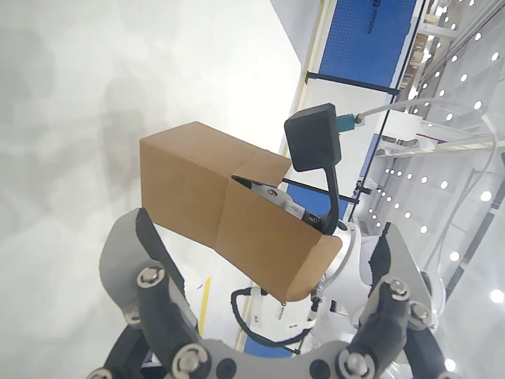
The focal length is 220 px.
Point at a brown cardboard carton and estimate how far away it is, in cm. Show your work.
Position in the image: (190, 191)
Endpoints: (140, 140), (332, 259)
Apparent span = √((332 - 140)² + (259 - 140)²) = 226 px
Real span ≈ 17.5 cm
Depth = focal length × real span / apparent span = 220 × 17.5 / 226 = 17.0 cm
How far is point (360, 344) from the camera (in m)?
0.065
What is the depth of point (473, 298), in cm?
449.3
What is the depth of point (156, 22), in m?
0.199
